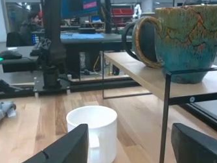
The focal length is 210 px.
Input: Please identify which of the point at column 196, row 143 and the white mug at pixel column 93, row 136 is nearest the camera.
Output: the point at column 196, row 143
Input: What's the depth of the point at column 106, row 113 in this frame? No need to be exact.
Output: 0.38 m
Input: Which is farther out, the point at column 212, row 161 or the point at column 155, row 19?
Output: the point at column 155, row 19
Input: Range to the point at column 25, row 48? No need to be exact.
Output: 1.37 m
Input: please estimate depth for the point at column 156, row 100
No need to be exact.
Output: 0.67 m
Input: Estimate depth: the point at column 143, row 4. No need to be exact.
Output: 4.55 m
